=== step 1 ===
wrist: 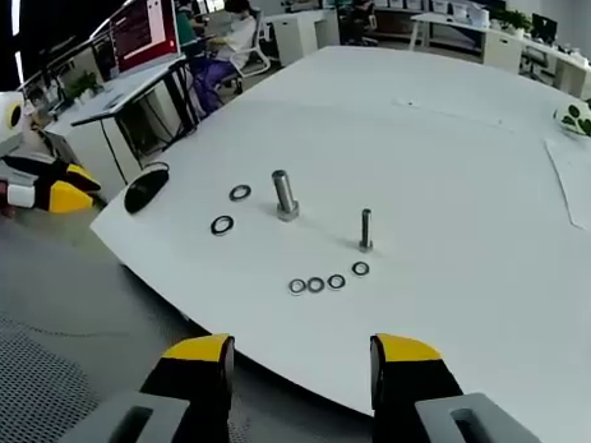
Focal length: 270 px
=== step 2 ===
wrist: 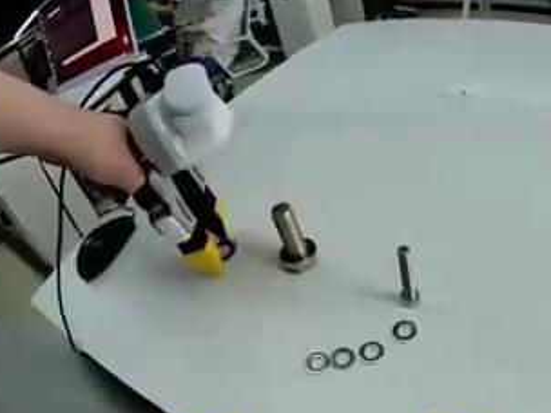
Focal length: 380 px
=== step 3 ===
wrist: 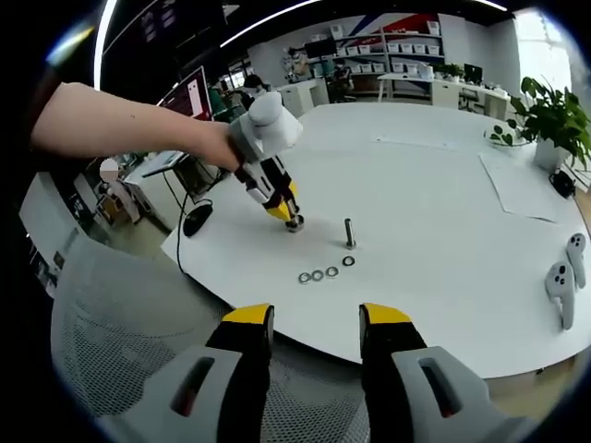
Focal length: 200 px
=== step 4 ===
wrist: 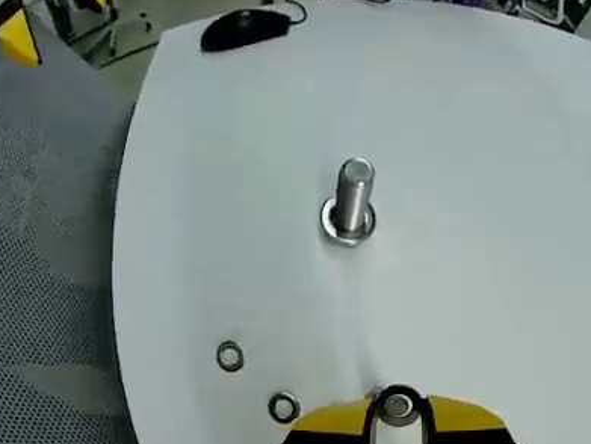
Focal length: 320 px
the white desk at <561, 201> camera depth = 226 millimeters
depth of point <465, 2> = 1455 millimeters
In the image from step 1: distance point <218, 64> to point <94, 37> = 2337 millimeters
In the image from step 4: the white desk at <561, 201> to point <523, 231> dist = 70 millimeters
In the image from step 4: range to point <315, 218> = 232 millimeters
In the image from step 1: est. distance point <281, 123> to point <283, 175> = 289 millimeters
